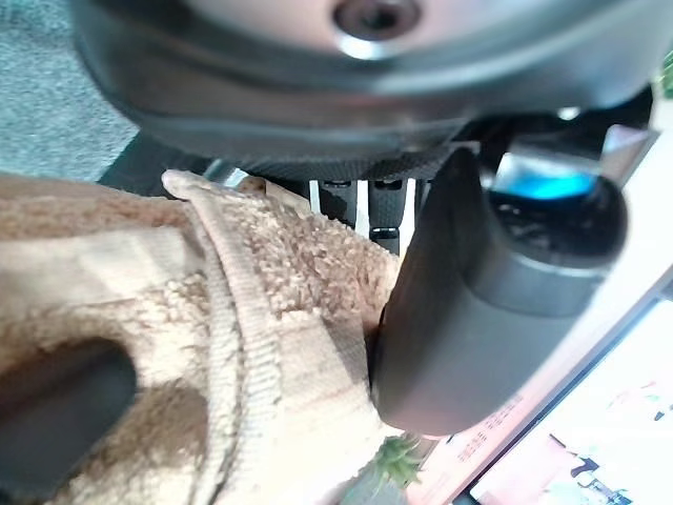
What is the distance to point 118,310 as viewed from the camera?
0.08 metres

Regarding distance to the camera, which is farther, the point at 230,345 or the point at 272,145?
the point at 230,345

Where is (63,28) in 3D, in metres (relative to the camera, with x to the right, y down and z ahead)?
(-0.356, -0.292, 0.384)

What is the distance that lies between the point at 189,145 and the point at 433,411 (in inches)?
3.35

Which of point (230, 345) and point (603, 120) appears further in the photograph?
point (230, 345)

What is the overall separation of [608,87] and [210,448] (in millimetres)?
111

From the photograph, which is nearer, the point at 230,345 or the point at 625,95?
the point at 625,95

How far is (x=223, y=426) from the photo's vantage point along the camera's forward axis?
85 mm

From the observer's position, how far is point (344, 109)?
0.05 meters

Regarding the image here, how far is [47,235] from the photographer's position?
73 mm

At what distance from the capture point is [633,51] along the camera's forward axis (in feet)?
0.14

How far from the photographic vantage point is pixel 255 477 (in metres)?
0.09

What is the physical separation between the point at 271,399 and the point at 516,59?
0.290 feet

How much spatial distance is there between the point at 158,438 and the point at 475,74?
0.10 m

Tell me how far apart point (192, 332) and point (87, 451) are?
0.03m

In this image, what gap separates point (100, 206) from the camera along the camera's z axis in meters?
0.08

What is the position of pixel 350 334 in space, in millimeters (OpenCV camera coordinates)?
(0, 19, 88)

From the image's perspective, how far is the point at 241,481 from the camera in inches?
3.43

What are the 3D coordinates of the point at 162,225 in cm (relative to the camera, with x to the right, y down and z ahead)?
(-5.0, -1.0, 8.4)

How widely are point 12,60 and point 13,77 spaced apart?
0.74 inches

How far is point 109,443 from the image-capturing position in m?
0.07
